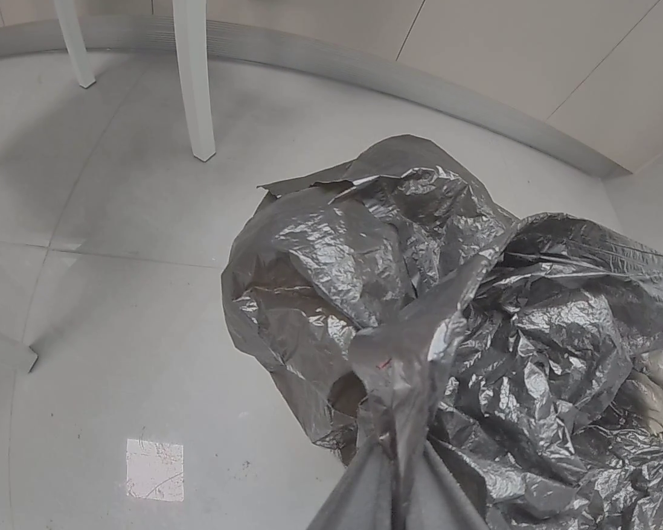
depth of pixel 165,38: 0.53 m
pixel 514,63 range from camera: 0.47 m
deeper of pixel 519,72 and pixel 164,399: Pixel 519,72
